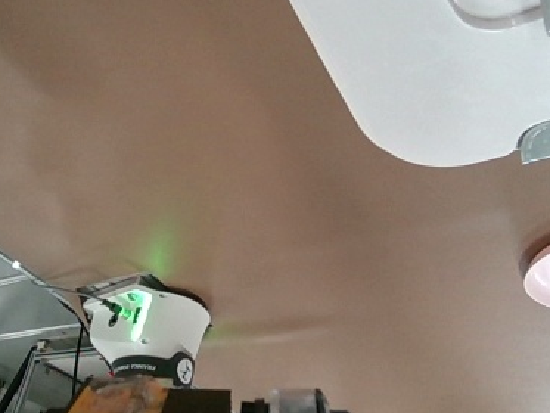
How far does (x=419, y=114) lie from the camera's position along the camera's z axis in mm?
357

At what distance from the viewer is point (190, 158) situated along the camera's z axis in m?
0.630

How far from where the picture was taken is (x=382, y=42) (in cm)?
31.9

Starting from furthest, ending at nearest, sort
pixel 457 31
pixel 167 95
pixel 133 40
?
pixel 167 95, pixel 133 40, pixel 457 31

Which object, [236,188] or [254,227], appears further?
[254,227]

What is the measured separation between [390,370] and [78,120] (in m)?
0.732

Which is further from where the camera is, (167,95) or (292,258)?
(292,258)

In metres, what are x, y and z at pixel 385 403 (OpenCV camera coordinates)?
(0.229, 0.411, 1.189)

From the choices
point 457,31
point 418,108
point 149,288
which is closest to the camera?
point 457,31

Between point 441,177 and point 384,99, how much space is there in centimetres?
29.3

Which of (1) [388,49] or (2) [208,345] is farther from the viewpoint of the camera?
(2) [208,345]

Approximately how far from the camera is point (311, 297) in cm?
85.7

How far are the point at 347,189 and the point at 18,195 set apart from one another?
416 mm

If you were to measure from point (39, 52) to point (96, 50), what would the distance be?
0.058 meters

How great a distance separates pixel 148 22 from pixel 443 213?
38.6cm

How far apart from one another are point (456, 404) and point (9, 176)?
3.101ft

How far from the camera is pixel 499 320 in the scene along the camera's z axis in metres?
0.864

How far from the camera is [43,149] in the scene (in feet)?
2.096

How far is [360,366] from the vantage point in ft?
3.450

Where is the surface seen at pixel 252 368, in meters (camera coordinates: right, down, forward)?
(-0.044, 0.316, 1.103)

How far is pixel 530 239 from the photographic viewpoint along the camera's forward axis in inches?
27.35

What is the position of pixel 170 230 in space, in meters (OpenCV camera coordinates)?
(-0.139, 0.032, 0.747)

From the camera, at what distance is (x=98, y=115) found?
0.589m
